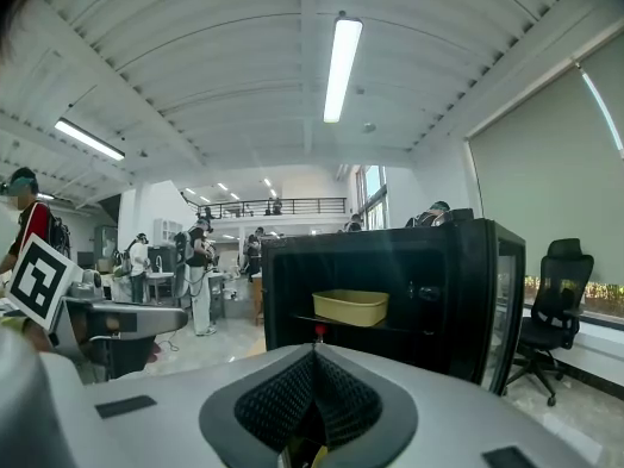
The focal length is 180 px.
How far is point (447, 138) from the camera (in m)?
1.956
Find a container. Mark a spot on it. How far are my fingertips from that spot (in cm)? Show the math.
Where the fingertips would meet: at (305, 346), depth ≈ 10.7 cm
Container: at (354, 307), depth ≈ 34.1 cm
Ahead = object depth − fingertip depth = 34.1 − 10.7 = 23.4 cm
Right of the fingertips ≈ 8.0 cm
Down from the fingertips ≈ 3.8 cm
Total distance = √(ahead² + right² + down²) = √(23.4² + 8.0² + 3.8²) = 25.0 cm
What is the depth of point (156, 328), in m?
0.144
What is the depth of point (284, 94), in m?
1.597
